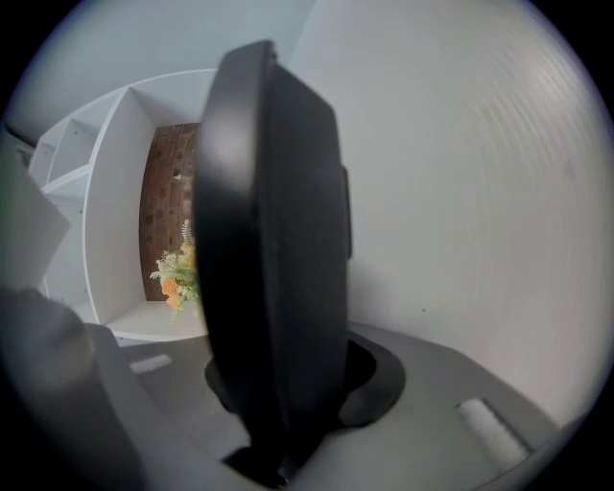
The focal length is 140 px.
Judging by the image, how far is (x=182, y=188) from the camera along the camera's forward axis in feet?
1.459

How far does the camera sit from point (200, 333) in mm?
235

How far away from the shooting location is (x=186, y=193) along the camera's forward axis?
0.452m

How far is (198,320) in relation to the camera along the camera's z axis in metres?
0.286

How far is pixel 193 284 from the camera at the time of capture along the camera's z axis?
0.245 metres

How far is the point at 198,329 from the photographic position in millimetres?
248

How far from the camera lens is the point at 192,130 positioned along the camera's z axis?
434mm

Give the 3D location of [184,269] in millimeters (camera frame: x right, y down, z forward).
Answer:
(-252, 49, 243)

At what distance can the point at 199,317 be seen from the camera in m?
0.297

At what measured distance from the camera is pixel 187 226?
0.313 m
